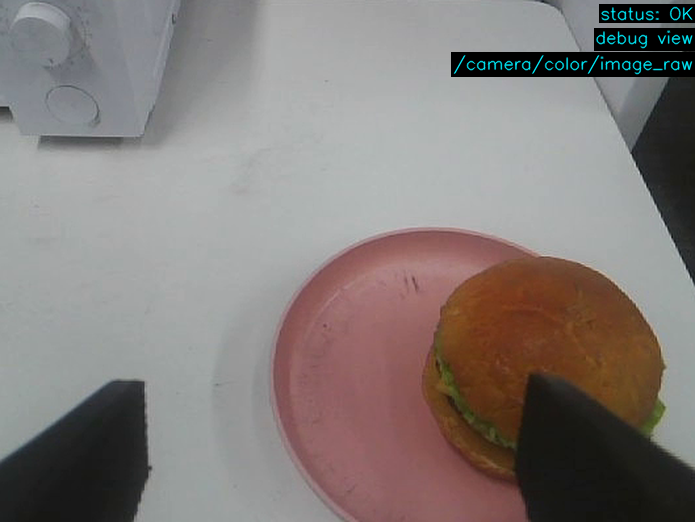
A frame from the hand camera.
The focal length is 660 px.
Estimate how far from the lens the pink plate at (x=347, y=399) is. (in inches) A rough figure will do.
15 inches

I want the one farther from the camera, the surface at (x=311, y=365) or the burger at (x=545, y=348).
the surface at (x=311, y=365)

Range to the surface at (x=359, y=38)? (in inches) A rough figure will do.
25 inches

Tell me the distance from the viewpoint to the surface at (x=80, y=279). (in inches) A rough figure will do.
17 inches

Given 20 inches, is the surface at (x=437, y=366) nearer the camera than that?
yes

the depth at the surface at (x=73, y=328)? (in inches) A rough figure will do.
16 inches

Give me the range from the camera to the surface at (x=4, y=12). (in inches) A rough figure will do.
17 inches

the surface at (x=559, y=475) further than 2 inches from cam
yes

